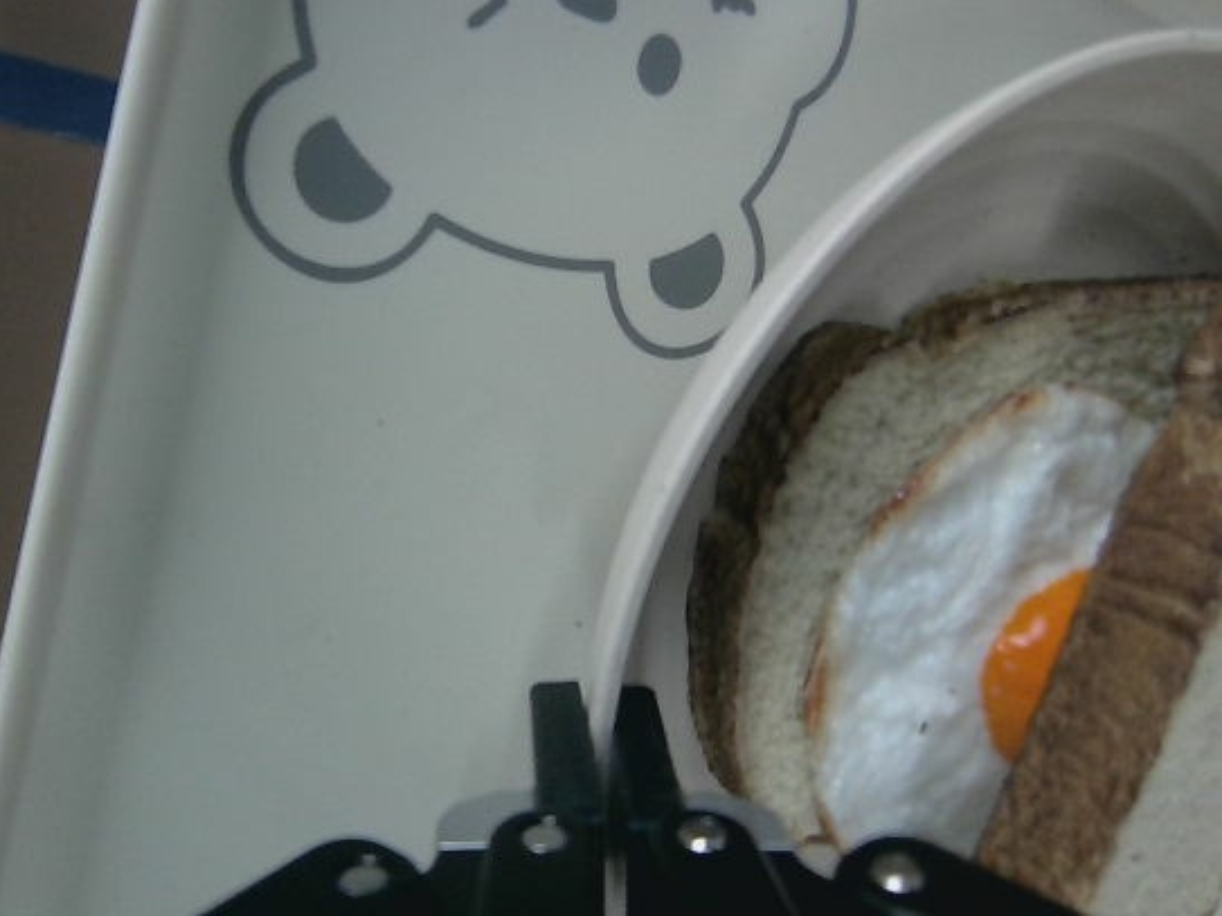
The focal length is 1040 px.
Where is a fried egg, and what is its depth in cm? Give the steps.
Position in the image: (964, 584)
Opposite edges: (850, 569), (1055, 657)
Apparent span = √((1055 − 850)² + (657 − 569)²) = 223 px
Real span ≈ 3.4 cm
Depth = focal length × real span ÷ apparent span = 1040 × 3.4 ÷ 223 = 15.9 cm
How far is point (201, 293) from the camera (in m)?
0.164
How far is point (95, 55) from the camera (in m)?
0.153
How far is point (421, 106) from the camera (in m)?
0.173
